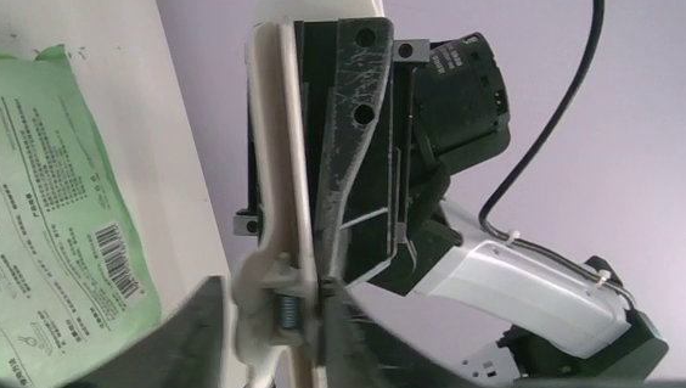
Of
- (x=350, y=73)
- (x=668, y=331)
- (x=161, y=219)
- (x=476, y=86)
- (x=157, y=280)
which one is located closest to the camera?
(x=350, y=73)

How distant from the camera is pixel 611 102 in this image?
0.823m

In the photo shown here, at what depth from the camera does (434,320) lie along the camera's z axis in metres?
0.848

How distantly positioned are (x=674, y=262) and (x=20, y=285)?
0.856m

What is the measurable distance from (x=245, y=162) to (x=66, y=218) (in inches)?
19.71

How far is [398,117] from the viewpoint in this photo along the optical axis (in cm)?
23.8

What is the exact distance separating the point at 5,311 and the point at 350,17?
0.273 meters

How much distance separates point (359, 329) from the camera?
100 millimetres

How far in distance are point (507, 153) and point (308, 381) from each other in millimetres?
721

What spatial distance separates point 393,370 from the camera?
0.080 metres

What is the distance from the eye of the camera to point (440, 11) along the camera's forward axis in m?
0.846

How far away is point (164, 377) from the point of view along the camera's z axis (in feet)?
0.240

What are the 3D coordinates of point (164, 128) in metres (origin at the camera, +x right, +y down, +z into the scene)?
(-0.252, -0.092, 0.715)

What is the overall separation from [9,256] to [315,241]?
0.861 feet

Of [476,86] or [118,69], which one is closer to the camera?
[476,86]

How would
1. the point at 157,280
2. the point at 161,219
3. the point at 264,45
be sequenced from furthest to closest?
1. the point at 161,219
2. the point at 157,280
3. the point at 264,45

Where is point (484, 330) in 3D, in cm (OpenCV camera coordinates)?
(21.8, 21.5, 84.2)

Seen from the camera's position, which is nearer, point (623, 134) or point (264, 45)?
point (264, 45)

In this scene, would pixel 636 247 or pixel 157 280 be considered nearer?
pixel 157 280

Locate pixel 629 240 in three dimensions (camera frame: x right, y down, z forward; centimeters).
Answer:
(41.8, 7.0, 82.4)

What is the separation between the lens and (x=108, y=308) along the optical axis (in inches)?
15.06

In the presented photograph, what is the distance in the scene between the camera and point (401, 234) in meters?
0.237

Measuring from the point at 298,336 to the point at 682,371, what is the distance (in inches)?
34.46
